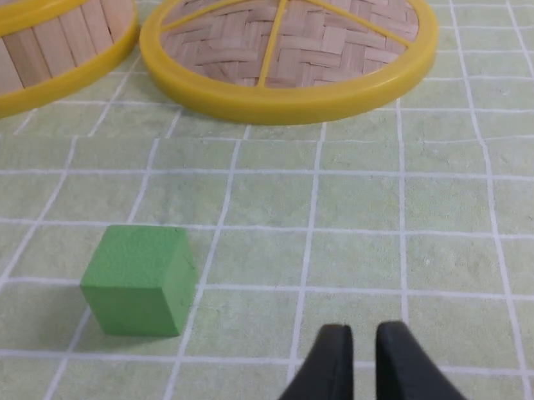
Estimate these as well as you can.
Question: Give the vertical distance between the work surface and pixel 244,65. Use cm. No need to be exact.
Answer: 2

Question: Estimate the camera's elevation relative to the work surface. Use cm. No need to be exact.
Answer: 22

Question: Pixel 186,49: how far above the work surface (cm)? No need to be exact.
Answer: 2

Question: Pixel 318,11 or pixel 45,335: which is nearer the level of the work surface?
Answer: pixel 45,335

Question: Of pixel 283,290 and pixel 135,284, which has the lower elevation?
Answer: pixel 283,290

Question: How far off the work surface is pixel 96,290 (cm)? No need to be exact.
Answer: 3

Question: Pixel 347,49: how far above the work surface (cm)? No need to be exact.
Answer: 2

